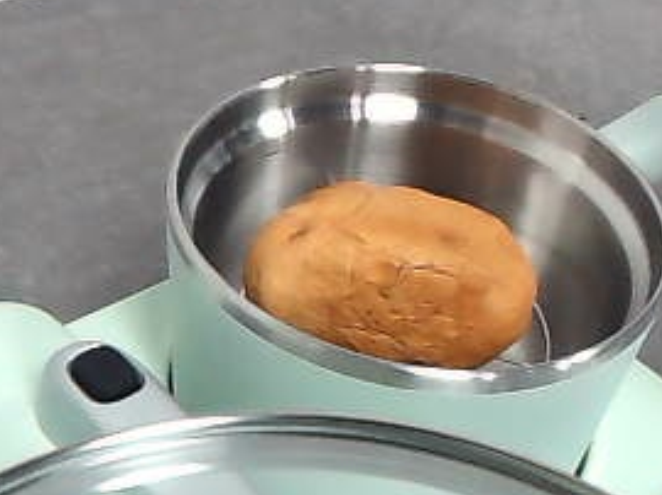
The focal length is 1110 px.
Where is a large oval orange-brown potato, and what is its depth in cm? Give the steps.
Location: (393, 273)
Edges: (255, 233), (534, 312)
Size in pixels = √((534 - 255)² + (312 - 233)²) = 290 px
True size ≈ 9.0 cm
Distance = focal length · true size / size in pixels = 1110 · 9.0 / 290 = 34.4 cm
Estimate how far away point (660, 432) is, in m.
0.399
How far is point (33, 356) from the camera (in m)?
0.369
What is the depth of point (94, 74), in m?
0.637
